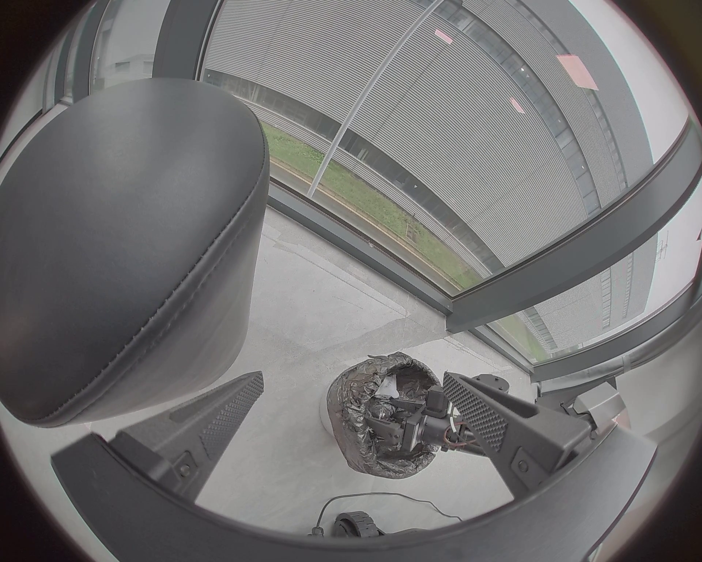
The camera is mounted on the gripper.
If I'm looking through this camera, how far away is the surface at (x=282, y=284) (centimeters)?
About 52.1 cm.

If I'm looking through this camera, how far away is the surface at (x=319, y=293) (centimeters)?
About 56.9 cm.

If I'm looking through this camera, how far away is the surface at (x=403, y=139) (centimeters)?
About 43.3 cm.

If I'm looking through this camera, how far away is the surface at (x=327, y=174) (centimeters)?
About 57.0 cm.

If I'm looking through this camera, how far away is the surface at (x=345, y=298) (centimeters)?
About 60.9 cm.

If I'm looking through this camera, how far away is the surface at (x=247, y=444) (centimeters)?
About 31.2 cm.

